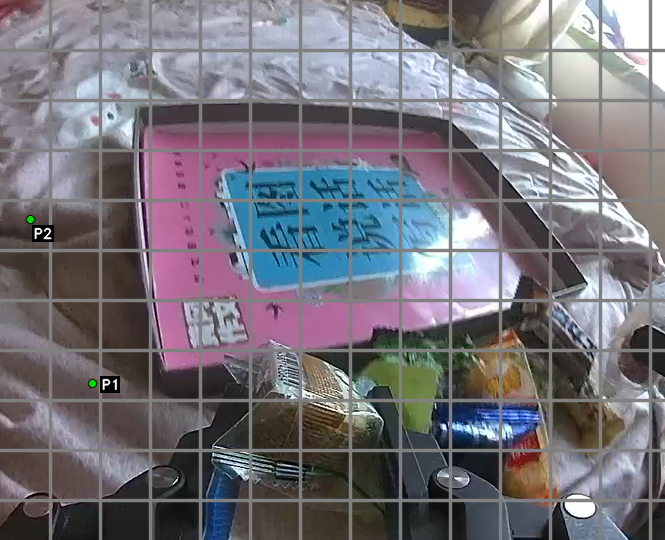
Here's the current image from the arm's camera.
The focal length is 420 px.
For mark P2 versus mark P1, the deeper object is mark P2.
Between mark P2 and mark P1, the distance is 118 mm.
